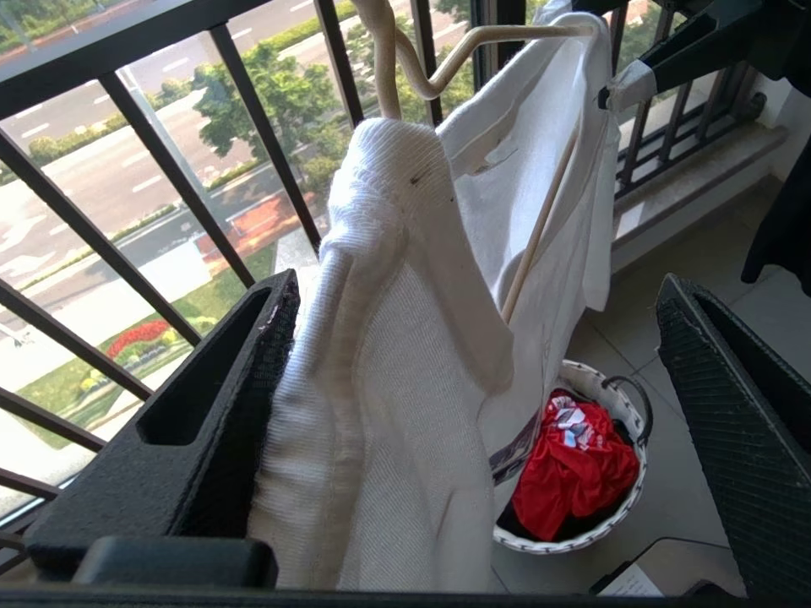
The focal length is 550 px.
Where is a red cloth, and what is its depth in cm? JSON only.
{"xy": [582, 469], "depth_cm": 100.7}
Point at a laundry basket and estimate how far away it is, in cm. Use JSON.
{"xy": [578, 378], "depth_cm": 115.3}
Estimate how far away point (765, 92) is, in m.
1.44
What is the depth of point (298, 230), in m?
1.02
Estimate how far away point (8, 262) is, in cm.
73.0
